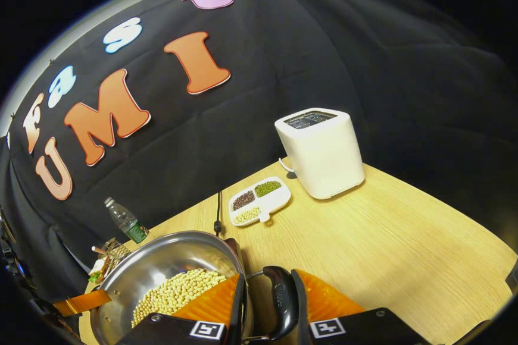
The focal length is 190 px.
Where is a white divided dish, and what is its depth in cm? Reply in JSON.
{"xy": [272, 201], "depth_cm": 41.2}
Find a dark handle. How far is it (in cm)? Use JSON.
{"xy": [283, 284], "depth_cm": 11.3}
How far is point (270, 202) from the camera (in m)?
0.411
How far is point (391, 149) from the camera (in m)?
0.659
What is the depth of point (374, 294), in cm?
15.8
